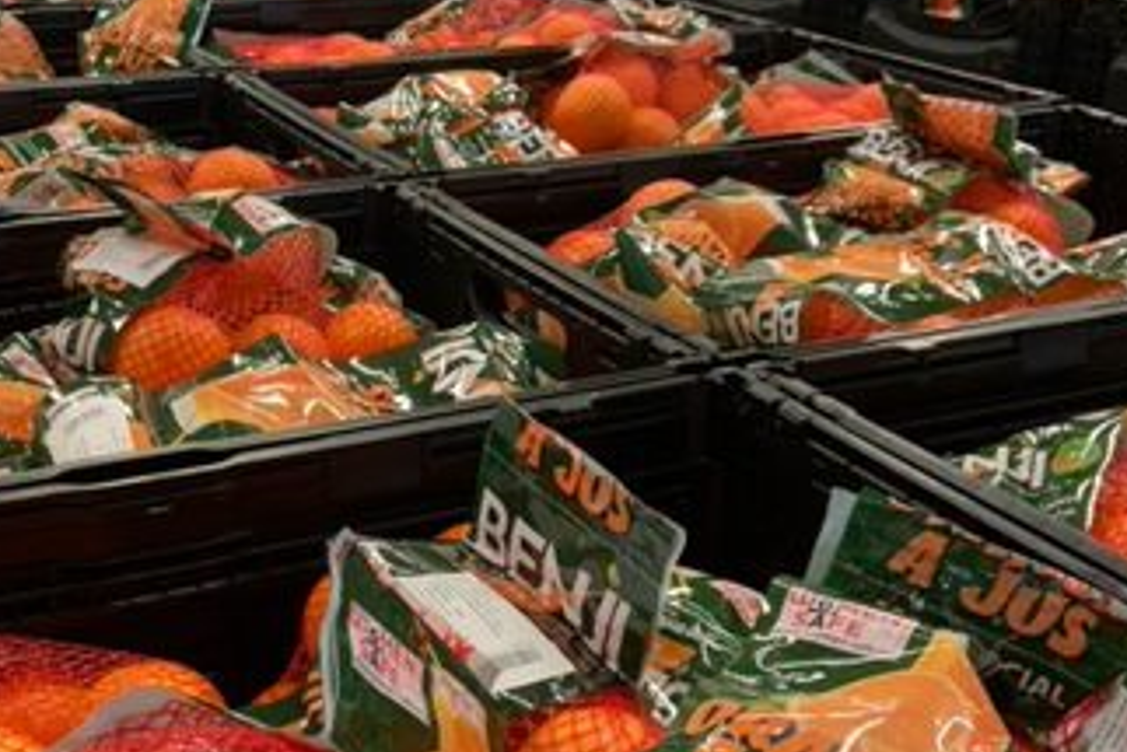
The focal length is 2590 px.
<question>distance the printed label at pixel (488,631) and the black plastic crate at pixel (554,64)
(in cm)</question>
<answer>Around 76.6 centimeters</answer>
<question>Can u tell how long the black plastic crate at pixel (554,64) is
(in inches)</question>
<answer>Around 19.2 inches</answer>
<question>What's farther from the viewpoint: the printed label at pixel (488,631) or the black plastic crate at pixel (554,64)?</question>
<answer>The black plastic crate</answer>
